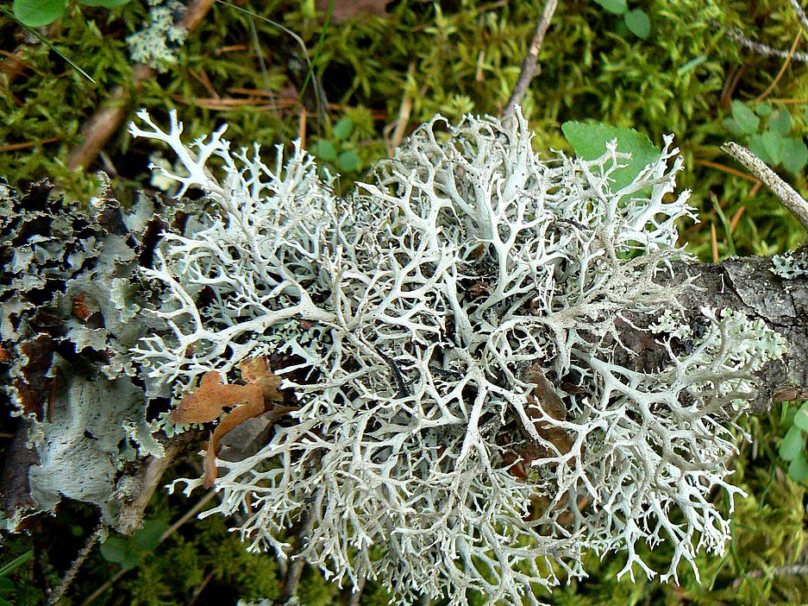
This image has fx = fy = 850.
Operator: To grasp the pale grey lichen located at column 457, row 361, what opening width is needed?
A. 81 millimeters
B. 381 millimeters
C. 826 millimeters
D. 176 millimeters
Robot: A
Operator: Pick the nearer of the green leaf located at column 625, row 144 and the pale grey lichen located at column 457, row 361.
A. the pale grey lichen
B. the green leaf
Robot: A
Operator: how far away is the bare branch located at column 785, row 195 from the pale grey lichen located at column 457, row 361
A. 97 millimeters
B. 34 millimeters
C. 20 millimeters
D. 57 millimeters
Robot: D
